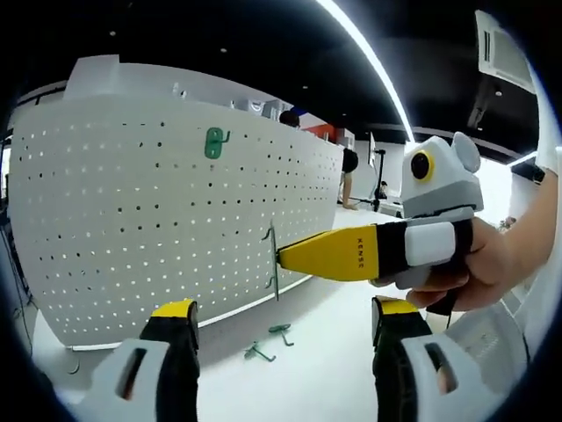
Query: Which of these is closer to the viewer: the pegboard at (167, 220) or pixel (365, 163)?
Result: the pegboard at (167, 220)
Query: Need depth of pixel (414, 194) from the camera.
Result: 13.0 cm
Query: From where the camera stands, is pixel (230, 224) or pixel (293, 198) closer?
Result: pixel (230, 224)
Query: Is the gap between the camera and pixel (387, 128) smaller than 600 cm? Write 1 for yes and 0 for no.
Result: 1
Query: Find the depth of pixel (311, 360).
Result: 23.9 cm
